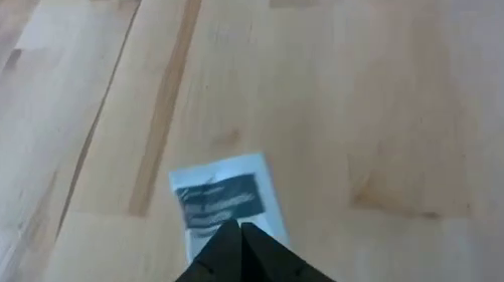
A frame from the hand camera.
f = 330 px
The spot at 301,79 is 0.0 centimeters above the tabletop.
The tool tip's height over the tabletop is 2.8 centimeters.
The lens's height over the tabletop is 13.5 centimeters.
